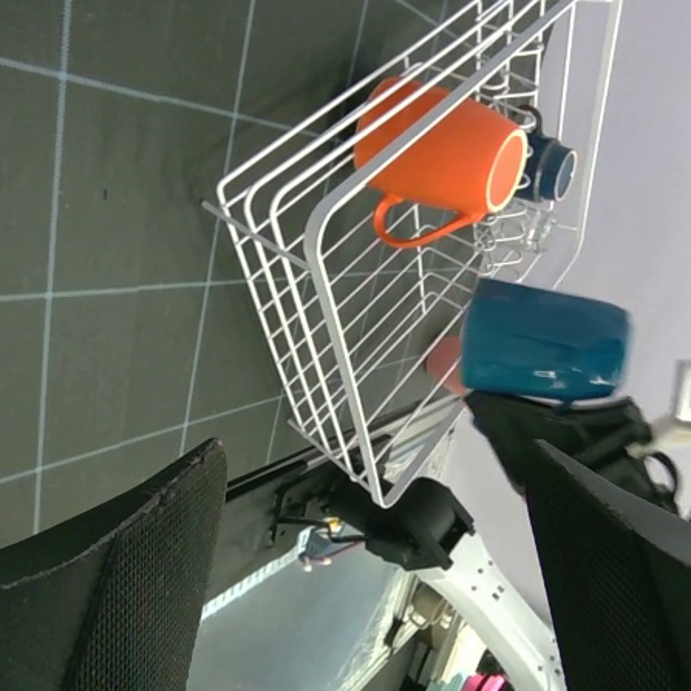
> Were the two exactly the same model, which would appear bigger in this gripper's view, the orange mug seen at (464, 169) or the blue mug seen at (549, 169)?
1. the blue mug
2. the orange mug
2
> If the image were rotated by four quarter turns, would the orange mug seen at (464, 169) sit on the left or right?
1. left
2. right
2
> Suppose a haze effect is added that grows stronger toward the bottom of the picture; which of the blue cup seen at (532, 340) or the blue mug seen at (549, 169) looks hazier?
1. the blue cup
2. the blue mug
1
> For the slowest grab of the blue cup, should the gripper parked at the left or right edge of the picture be used?
1. left
2. right
1
> If you stood behind the camera looking the way it points, which hand would be on the side of the blue mug seen at (549, 169): right or left?
1. right
2. left
1
> Once the picture is rotated 180 degrees, which would have the larger top-origin y pixel value, the blue cup or the orange mug seen at (464, 169)?
1. the blue cup
2. the orange mug
2
